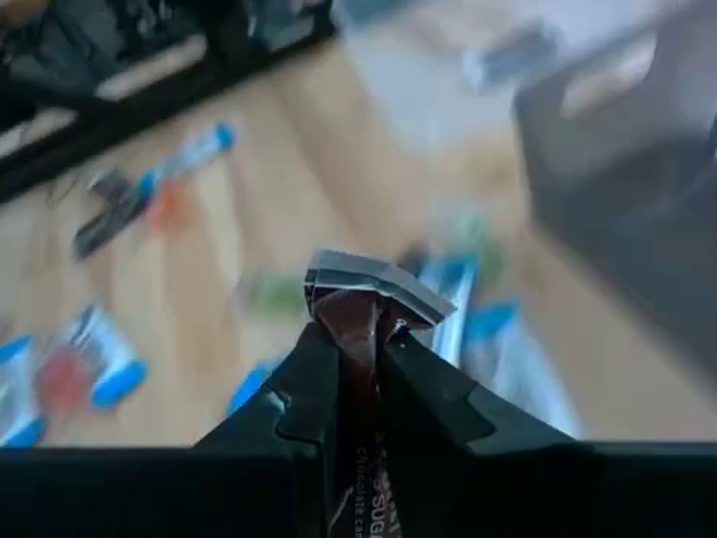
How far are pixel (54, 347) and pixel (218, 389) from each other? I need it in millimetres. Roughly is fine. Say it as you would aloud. One hundred forty-one millimetres
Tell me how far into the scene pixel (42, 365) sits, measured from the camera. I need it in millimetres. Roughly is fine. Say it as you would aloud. Three hundred twenty-one millimetres
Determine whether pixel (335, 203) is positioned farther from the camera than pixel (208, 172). No
